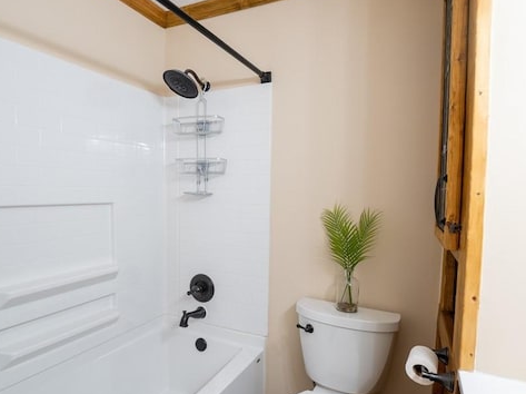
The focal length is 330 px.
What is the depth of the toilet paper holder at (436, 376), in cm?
104.8
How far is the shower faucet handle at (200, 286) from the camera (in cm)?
204.7
